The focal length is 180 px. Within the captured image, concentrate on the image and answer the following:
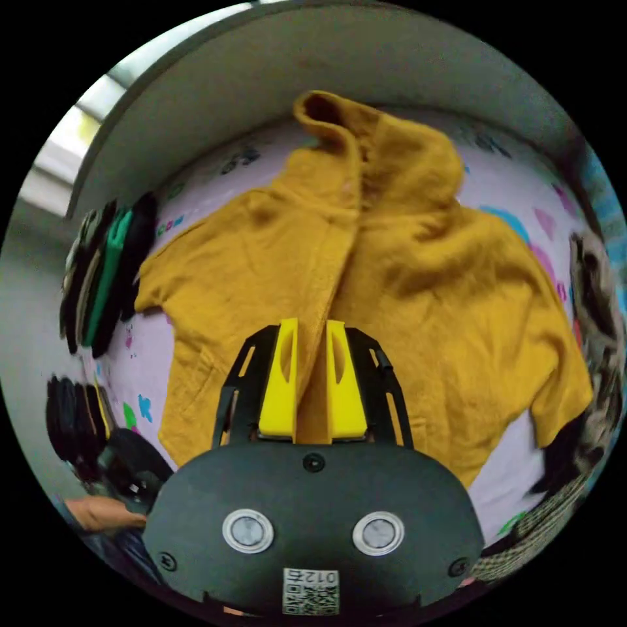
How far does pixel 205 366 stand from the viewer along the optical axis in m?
0.206

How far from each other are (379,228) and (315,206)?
73mm

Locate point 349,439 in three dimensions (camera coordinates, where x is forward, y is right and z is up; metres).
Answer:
(0.057, 0.013, -0.043)

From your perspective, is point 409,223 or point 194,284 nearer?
point 409,223

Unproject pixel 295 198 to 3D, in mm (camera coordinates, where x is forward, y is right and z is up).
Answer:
(184, -22, 139)

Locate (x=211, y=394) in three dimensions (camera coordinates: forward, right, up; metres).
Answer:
(0.201, -0.131, -0.094)

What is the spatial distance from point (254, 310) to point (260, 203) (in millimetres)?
140

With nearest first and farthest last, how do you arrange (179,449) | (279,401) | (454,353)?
1. (279,401)
2. (454,353)
3. (179,449)

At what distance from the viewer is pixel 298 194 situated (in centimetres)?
18.3

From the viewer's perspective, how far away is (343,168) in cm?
16.1

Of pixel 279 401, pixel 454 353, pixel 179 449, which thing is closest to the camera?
pixel 279 401

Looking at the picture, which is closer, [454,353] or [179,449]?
[454,353]

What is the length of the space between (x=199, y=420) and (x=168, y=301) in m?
0.189

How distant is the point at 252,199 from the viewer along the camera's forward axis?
216mm

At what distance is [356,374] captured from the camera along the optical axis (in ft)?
0.259

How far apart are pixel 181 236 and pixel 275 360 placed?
0.345 metres

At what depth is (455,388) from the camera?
0.131m

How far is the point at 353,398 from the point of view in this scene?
0.069 m

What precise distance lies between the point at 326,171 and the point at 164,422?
0.426 meters

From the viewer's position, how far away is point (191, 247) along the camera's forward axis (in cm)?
25.4

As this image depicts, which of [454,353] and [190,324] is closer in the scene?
[454,353]

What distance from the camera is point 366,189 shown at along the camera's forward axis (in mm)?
161

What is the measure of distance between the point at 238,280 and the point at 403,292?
192mm
